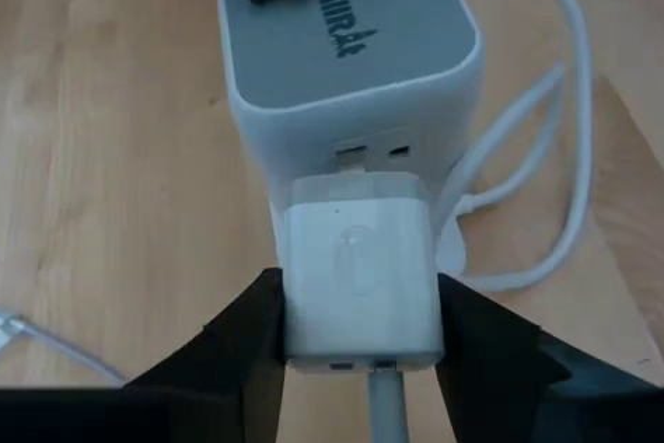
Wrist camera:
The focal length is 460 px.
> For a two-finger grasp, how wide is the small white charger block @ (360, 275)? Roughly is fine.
roughly 3cm
